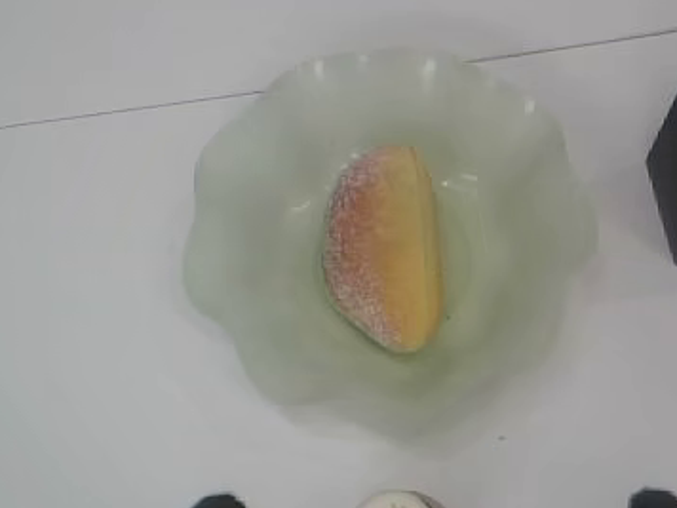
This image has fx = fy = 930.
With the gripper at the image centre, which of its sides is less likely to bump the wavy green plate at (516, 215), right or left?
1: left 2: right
1
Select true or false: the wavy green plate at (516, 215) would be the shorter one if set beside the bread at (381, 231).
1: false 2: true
1
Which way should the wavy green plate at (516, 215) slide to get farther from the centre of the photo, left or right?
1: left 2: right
2
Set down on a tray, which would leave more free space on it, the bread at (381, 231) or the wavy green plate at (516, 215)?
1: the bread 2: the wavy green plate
1
